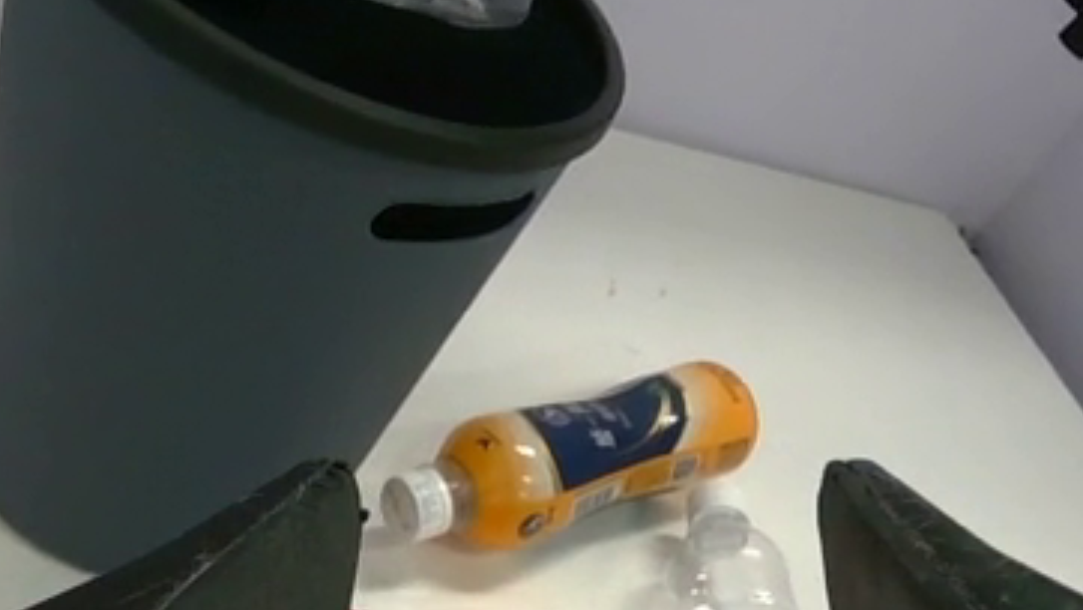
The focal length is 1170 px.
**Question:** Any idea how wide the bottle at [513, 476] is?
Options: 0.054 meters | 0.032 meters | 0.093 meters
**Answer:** 0.054 meters

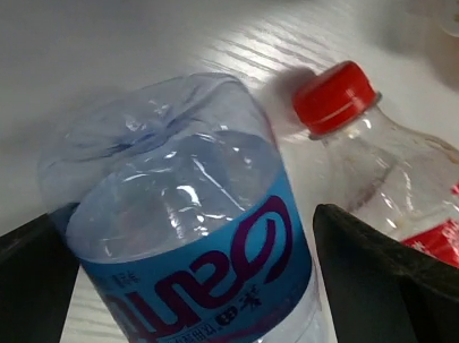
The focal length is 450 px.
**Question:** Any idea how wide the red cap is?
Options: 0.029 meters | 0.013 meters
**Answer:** 0.029 meters

